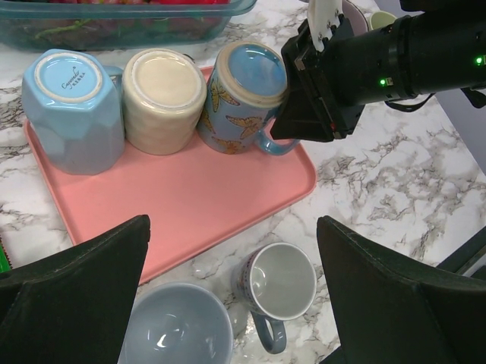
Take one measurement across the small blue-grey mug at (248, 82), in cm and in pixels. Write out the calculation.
Physical span ≈ 12.5 cm
Opposite edges: (248, 148), (249, 43)
Span in pixels = √((249 − 248)² + (148 − 43)²) = 105 px
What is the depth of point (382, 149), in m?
0.504
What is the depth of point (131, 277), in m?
0.127
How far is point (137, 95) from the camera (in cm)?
27.8
